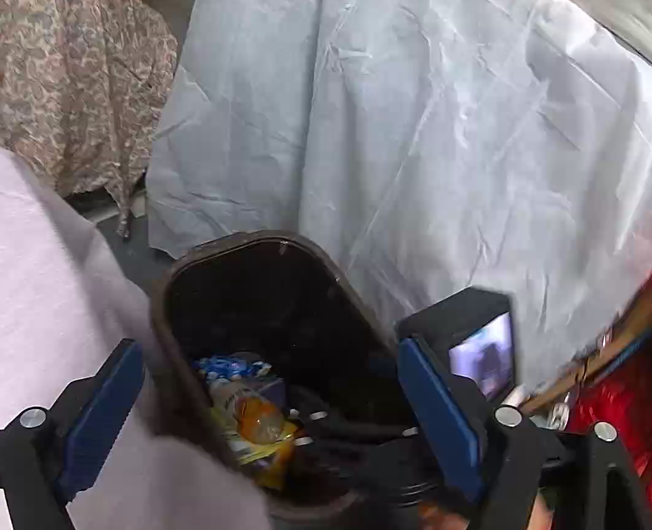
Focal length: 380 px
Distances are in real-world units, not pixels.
Let me check the distance from point (496, 55) to point (135, 206).

932 mm

Let me check the distance from point (186, 63) to point (428, 225).

467 mm

Let me check the distance from point (486, 468) to point (36, 113).

795 mm

From the camera, how far is point (135, 206)?

926 mm

How far away does point (496, 55) sit from the point where this was shot?

291 mm

Need depth of point (186, 63) from the camera.

529 mm

nearer the camera? point (224, 266) or point (36, 113)

Point (224, 266)

Checking: how far is point (428, 225) from my camera right now?

376 mm

